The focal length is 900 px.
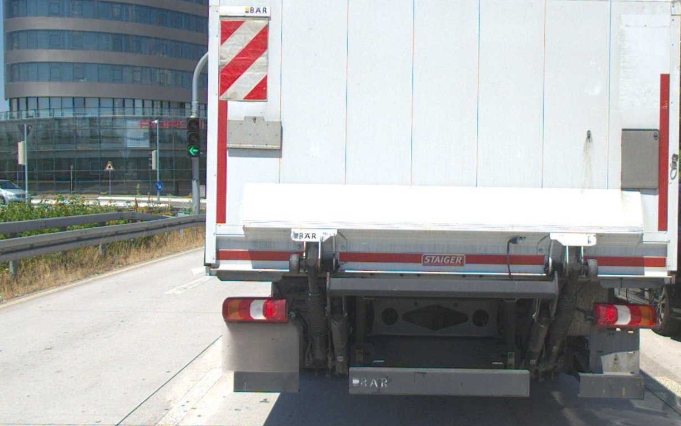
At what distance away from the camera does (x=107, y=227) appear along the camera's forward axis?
17.5 meters

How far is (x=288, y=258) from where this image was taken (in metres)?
4.79

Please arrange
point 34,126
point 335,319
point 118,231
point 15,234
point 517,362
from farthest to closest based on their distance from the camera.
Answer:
point 34,126, point 118,231, point 15,234, point 335,319, point 517,362

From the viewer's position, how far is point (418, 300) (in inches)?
204

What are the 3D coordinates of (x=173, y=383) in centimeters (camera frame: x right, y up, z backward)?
(-130, -127, -720)

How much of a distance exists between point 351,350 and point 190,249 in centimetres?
1696

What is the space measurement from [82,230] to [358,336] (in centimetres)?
1205

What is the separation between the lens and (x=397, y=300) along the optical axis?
5.21m

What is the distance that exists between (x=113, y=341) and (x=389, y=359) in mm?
4487

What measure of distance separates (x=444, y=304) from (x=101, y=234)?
13.1 meters

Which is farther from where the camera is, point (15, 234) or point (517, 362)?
point (15, 234)

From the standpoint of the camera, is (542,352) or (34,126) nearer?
(542,352)

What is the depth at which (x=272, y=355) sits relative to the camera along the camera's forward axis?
505 centimetres

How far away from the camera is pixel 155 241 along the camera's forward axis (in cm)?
2127

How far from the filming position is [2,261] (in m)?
12.8

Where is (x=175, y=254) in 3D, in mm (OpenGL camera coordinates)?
(-3583, -865, -19951)

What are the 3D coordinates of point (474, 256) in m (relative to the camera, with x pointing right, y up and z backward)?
(0.71, -0.22, -4.73)

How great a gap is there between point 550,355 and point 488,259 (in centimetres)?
83

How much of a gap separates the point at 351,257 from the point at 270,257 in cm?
43

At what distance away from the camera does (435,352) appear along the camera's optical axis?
536 centimetres

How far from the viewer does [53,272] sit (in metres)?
14.7

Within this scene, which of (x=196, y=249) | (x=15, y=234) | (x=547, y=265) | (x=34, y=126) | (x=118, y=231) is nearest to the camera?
(x=547, y=265)

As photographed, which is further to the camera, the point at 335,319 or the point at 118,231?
the point at 118,231
